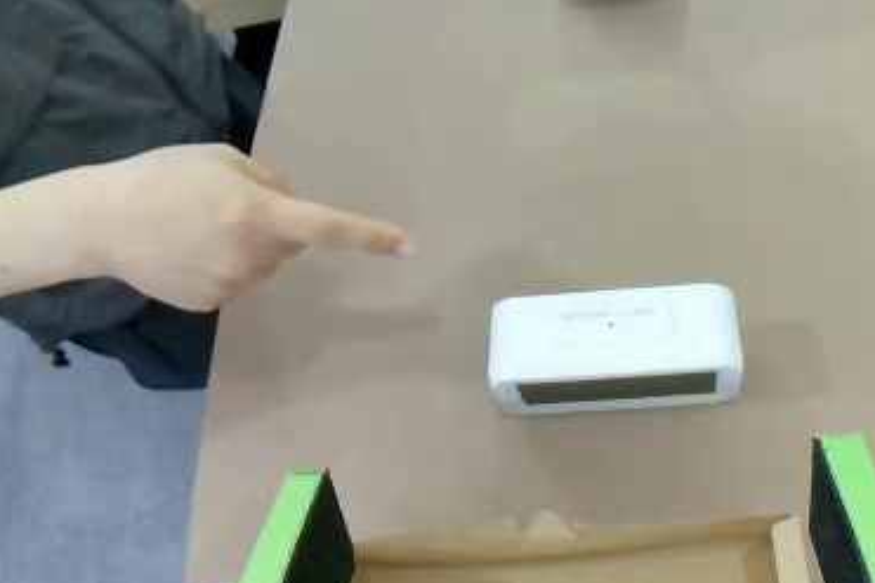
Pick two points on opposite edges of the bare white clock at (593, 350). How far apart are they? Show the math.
True span ≈ 13.1 cm
Endpoints: (490, 357), (739, 342)
Apparent span = √((739 − 490)² + (357 − 342)²) = 249 px
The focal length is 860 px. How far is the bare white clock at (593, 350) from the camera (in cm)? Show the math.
Distance = focal length × true span / apparent span = 860 × 13.1 / 249 = 45.2 cm
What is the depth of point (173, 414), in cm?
152.8
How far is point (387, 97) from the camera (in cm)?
62.2
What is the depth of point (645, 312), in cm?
44.9
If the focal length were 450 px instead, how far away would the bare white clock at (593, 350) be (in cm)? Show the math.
Distance = focal length × true span / apparent span = 450 × 13.1 / 249 = 23.7 cm
